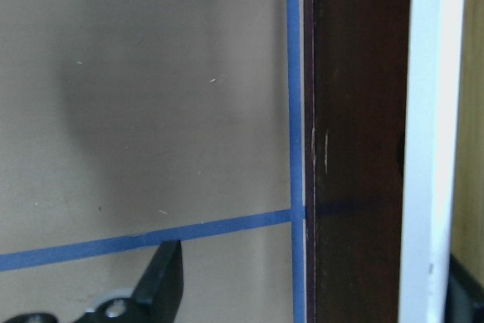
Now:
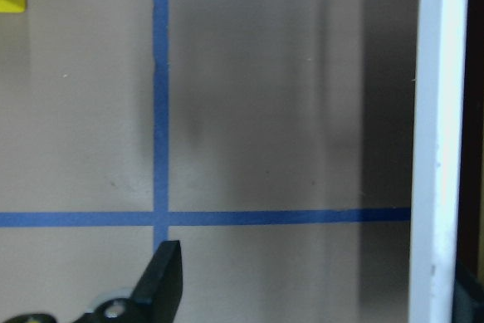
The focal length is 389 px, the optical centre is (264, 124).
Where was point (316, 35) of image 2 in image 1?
[83, 34]
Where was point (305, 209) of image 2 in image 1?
[94, 238]
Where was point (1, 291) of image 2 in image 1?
out of view
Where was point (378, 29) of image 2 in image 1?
[161, 24]
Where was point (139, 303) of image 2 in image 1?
on the gripper
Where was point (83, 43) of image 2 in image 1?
out of view
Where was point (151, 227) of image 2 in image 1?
out of view
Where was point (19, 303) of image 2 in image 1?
out of view
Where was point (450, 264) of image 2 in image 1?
on the gripper
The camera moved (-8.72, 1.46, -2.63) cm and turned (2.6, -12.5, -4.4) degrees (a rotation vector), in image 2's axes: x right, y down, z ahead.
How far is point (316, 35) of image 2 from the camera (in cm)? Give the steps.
In image 1: (83, 34)
Lens distortion: small
With the camera's turn undone = (83, 34) rotated by (-2.6, 12.5, 4.4) degrees = (185, 49)
Disparity in x = 185 - 316 = -131 px
Pixels from centre = 185 - 264 = -79 px
Depth = (focal length * move right - pixels from centre * move ahead) / disparity = (389 * (-8.72) - (-79) * (-2.63)) / (-131) = (-3392.08 - 207.77) / (-131) = -3599.85 / (-131) = 27.5 cm
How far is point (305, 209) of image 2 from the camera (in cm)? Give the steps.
In image 1: (94, 238)
Lens distortion: small
With the camera's turn undone = (94, 238) rotated by (-2.6, 12.5, 4.4) degrees = (178, 239)
Disparity in x = 178 - 305 = -127 px
Pixels from centre = 178 - 264 = -86 px
Depth = (focal length * move right - pixels from centre * move ahead) / disparity = (389 * (-8.72) - (-86) * (-2.63)) / (-127) = (-3392.08 - 226.18) / (-127) = -3618.26 / (-127) = 28.5 cm
